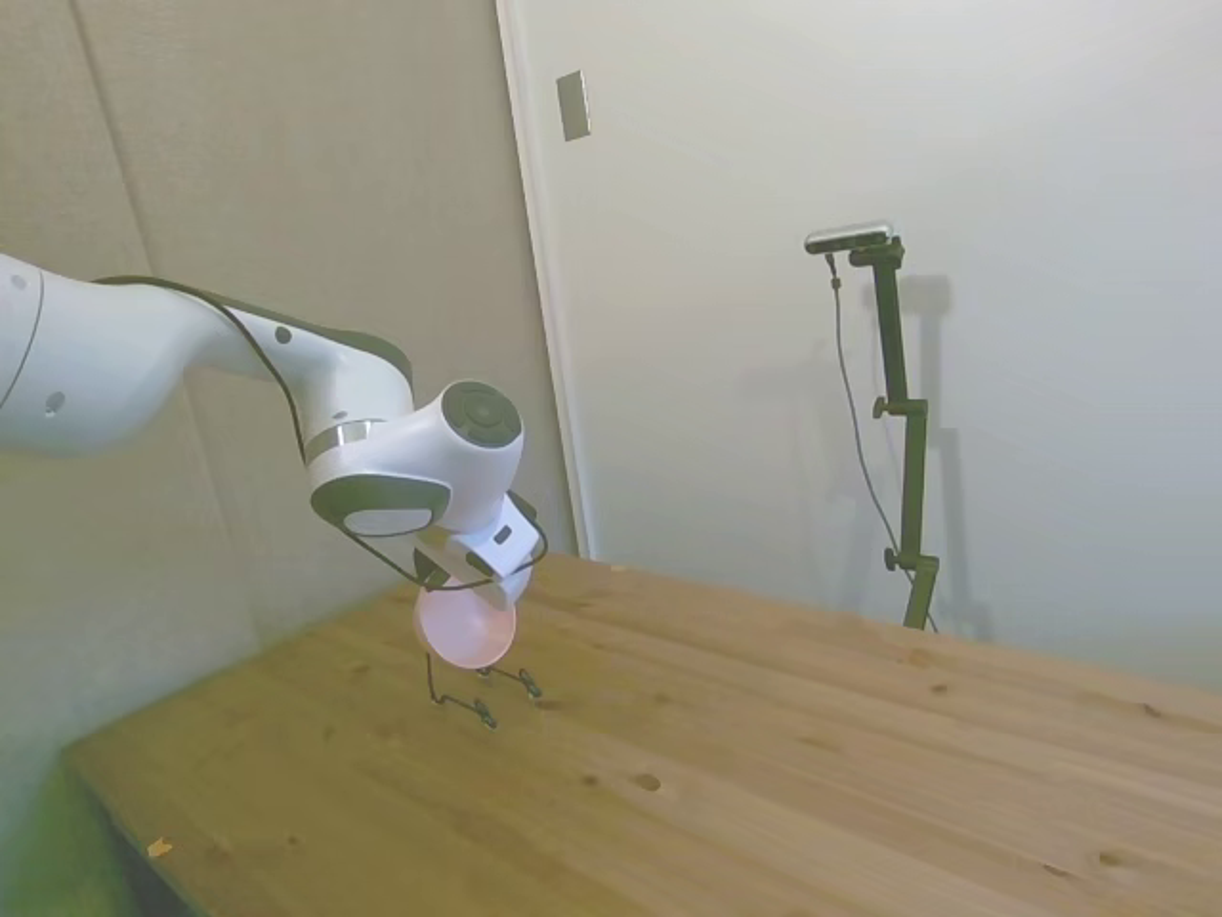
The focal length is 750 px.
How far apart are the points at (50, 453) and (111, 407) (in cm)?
4.9
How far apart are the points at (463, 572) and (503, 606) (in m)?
0.055
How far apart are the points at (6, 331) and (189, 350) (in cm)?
11.8
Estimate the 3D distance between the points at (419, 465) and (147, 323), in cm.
20.8
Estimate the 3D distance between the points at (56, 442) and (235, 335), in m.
0.155
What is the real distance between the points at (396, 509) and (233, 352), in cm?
17.1
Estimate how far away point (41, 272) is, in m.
0.429
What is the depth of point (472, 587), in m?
0.782
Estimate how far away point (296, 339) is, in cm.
60.5
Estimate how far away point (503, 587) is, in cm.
73.3
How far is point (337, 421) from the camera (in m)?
0.609
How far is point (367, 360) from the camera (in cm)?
64.4
